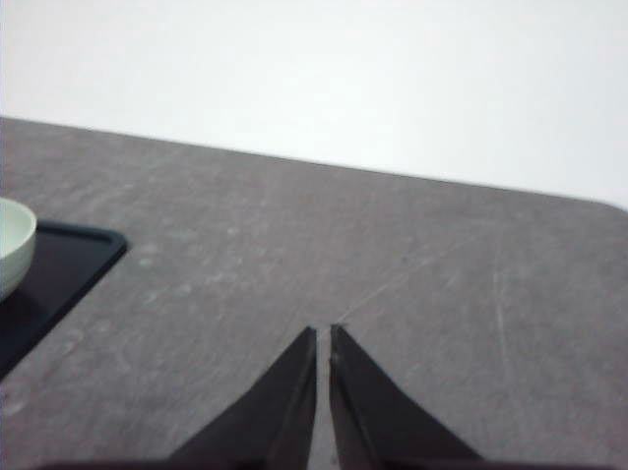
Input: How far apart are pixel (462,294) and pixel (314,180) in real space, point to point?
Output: The Euclidean distance from pixel (462,294) to pixel (314,180) measures 304 millimeters.
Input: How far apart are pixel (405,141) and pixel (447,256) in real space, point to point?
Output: The Euclidean distance from pixel (405,141) to pixel (447,256) measures 279 millimeters.
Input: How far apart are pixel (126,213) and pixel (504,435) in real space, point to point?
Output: The Euclidean distance from pixel (126,213) to pixel (504,435) measures 416 millimeters.
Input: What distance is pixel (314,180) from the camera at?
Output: Pixel (314,180) appears at a camera distance of 655 millimeters.
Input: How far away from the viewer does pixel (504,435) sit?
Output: The depth of pixel (504,435) is 282 millimeters.
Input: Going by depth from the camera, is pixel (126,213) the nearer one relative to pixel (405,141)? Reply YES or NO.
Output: YES
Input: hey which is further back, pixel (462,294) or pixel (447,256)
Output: Measured from the camera, the farther of pixel (462,294) and pixel (447,256) is pixel (447,256).
